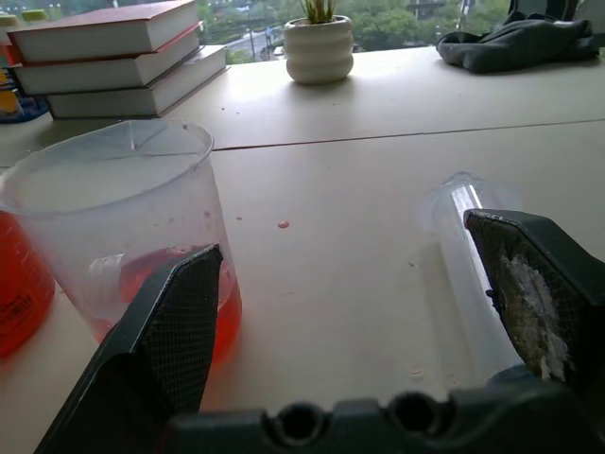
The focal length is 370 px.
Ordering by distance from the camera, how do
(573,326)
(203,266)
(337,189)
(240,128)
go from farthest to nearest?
(240,128)
(337,189)
(203,266)
(573,326)

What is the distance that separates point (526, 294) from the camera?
0.073m

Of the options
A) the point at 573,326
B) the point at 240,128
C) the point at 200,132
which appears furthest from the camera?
the point at 240,128

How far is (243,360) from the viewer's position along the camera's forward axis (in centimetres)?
16.1

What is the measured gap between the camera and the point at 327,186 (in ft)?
0.917

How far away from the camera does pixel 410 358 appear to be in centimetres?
15.4

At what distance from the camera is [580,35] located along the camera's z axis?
502mm

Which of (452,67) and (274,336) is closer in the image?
(274,336)

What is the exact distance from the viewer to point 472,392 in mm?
53

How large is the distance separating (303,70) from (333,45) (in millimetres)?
50

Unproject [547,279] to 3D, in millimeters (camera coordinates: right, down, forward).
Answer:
(44, 10, 66)

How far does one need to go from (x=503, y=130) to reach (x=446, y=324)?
23.5 centimetres

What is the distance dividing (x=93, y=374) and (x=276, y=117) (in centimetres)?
40.6

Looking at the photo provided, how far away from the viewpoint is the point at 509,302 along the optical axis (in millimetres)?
80

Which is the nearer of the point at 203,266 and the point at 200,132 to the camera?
the point at 203,266

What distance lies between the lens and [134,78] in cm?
47.4

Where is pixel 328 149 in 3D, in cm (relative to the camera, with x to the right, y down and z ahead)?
(2.8, -6.8, 33.7)

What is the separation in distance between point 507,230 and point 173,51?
58.0 centimetres

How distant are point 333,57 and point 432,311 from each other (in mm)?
433

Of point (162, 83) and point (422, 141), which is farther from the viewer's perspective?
point (162, 83)

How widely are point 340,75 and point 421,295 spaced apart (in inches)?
16.84

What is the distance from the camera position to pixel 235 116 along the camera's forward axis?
1.485 feet

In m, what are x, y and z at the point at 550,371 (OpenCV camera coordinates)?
(0.045, 0.026, 0.066)
